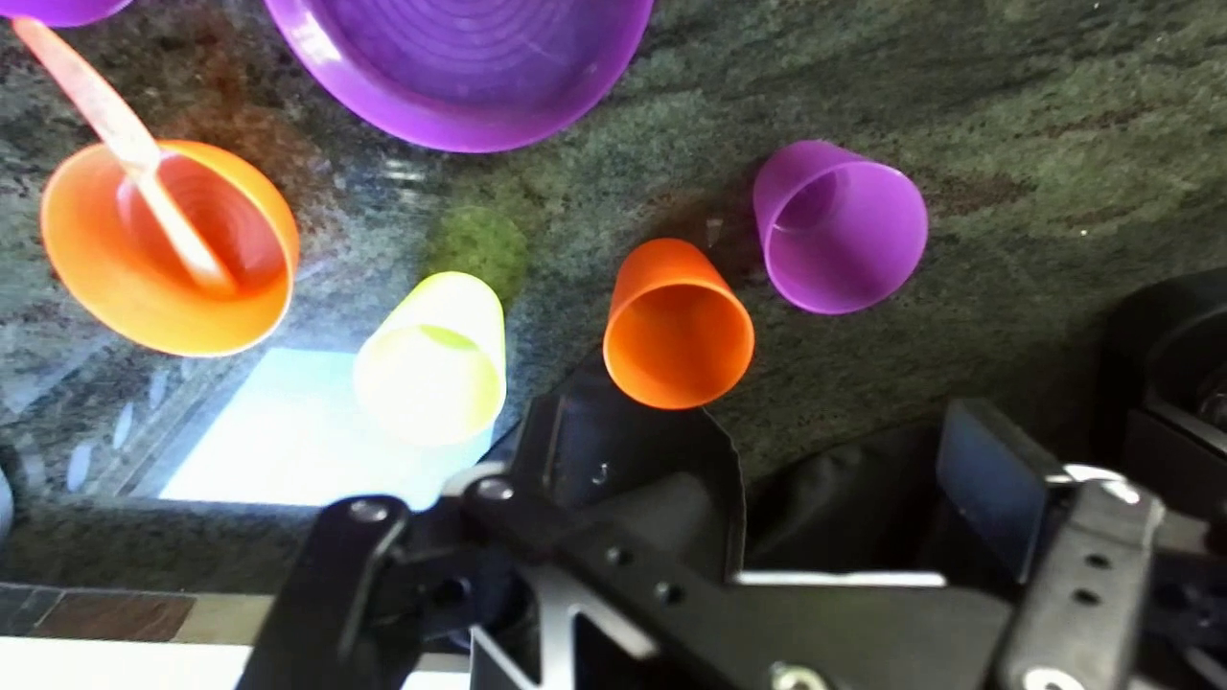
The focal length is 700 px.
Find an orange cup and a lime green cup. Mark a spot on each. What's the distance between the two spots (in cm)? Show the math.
Orange cup: at (679, 329), depth ≈ 41.0 cm
Lime green cup: at (432, 357), depth ≈ 44.0 cm
Offset in the image plane ≈ 15.2 cm
Depth offset = 44.0 - 41.0 = 3.0 cm
Straight-line distance = sqrt(offset in the image plane^2 + depth offset^2) = sqrt(15.2^2 + 3.0^2) = 15.5 cm
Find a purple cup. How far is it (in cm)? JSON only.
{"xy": [841, 214], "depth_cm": 39.9}
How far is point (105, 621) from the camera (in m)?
0.524
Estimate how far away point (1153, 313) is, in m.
0.433
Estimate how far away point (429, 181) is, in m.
0.395
